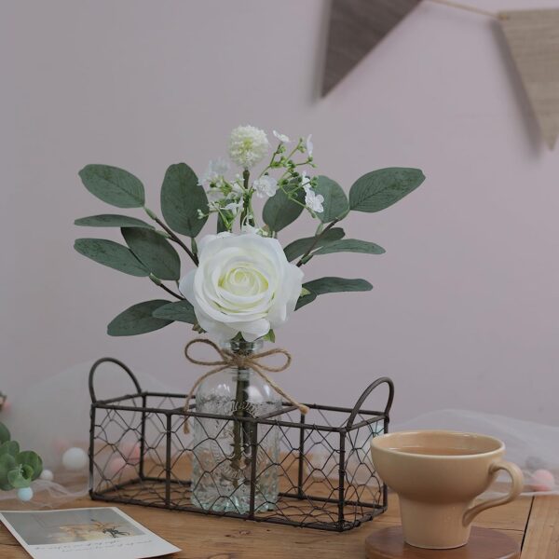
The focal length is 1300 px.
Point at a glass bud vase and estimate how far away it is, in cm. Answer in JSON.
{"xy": [236, 439], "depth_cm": 100.4}
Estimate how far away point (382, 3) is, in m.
1.402
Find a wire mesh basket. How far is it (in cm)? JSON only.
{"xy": [302, 461], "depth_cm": 108.2}
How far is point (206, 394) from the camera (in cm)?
102.7
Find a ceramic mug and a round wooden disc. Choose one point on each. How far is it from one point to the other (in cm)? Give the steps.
Ceramic mug: at (442, 481), depth ≈ 86.1 cm
Round wooden disc: at (470, 551), depth ≈ 87.9 cm
Gap in the image plane ≈ 5.4 cm
Depth gap = 87.9 - 86.1 = 1.8 cm
Distance = sqrt(gap in the image plane^2 + depth gap^2) = sqrt(5.4^2 + 1.8^2) = 5.7 cm
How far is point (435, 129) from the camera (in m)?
1.408
